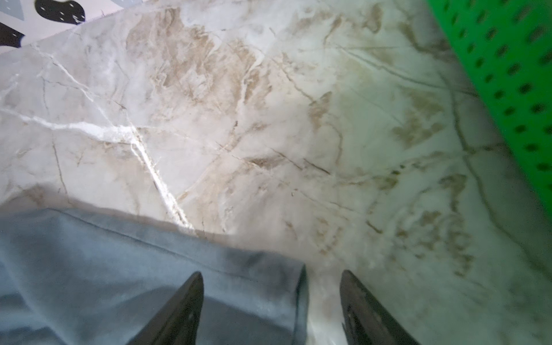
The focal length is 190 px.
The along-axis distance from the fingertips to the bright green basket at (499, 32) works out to 23 millimeters.
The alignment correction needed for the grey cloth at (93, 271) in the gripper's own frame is 125 millimeters to the left and 33 millimeters down.
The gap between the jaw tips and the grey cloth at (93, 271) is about 133 millimeters.
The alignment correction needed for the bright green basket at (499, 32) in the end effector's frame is 85 millimeters to the right and 98 millimeters up.
